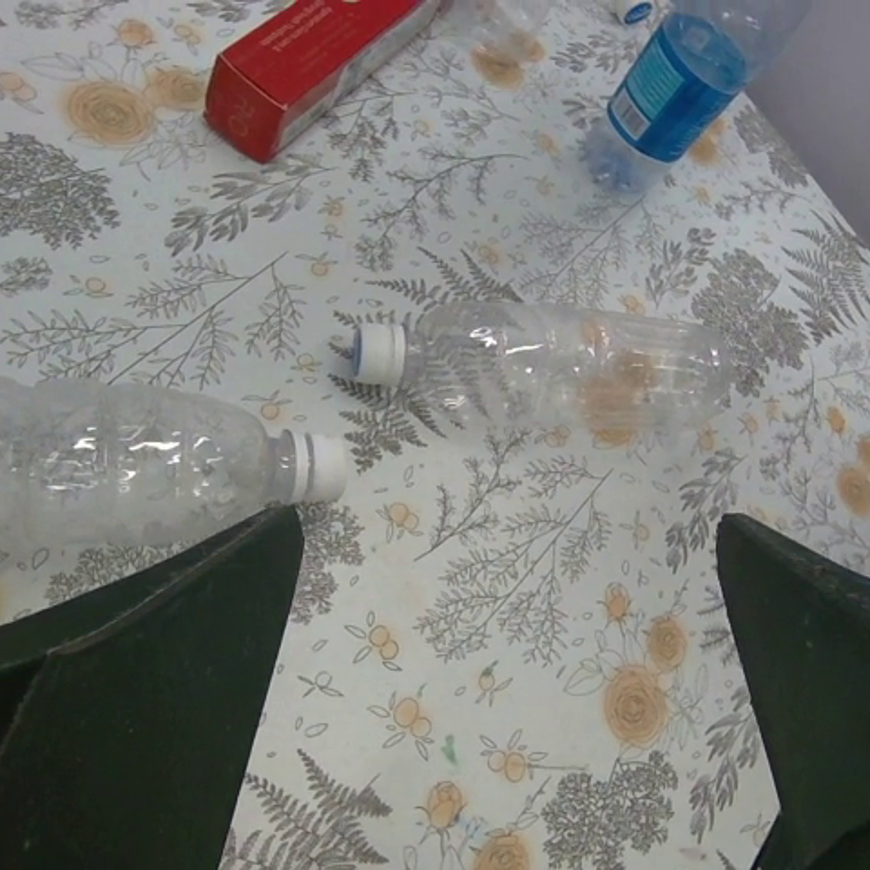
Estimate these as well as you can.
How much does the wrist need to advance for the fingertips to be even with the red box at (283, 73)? approximately 28.9 centimeters
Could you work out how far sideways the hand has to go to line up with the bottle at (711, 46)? 11.4 centimeters right
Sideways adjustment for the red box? 11.7 centimeters left
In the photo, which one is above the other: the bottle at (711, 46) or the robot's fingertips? the bottle at (711, 46)
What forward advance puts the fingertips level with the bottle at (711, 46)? approximately 35.6 centimeters
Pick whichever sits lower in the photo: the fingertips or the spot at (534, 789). the spot at (534, 789)
